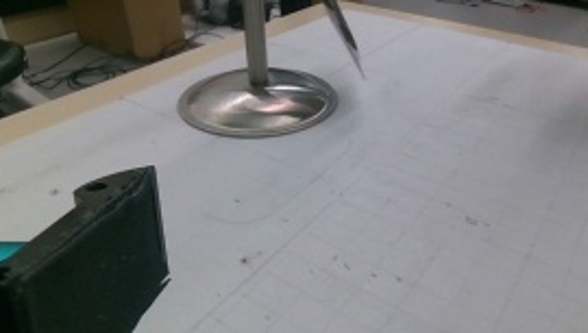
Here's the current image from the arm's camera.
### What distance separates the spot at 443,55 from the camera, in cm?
About 57.4 cm.

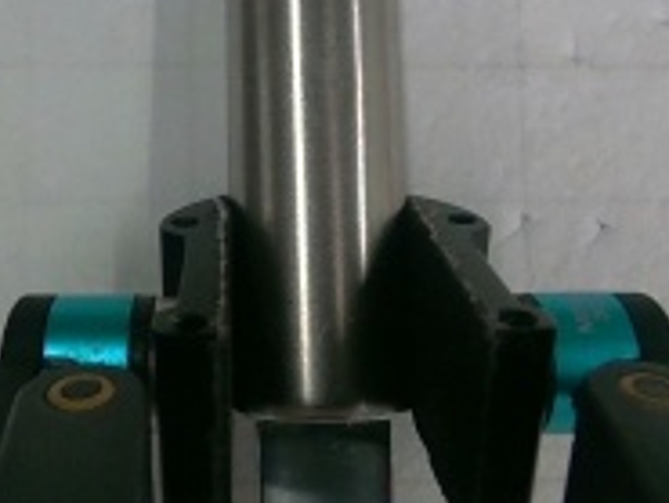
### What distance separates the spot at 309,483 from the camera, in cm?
About 8.2 cm.

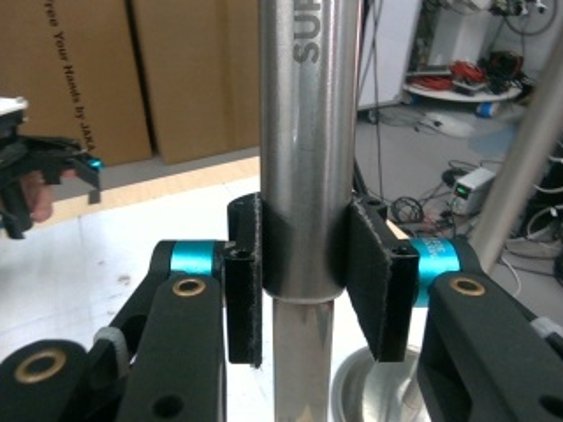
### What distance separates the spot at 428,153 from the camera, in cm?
About 226.5 cm.

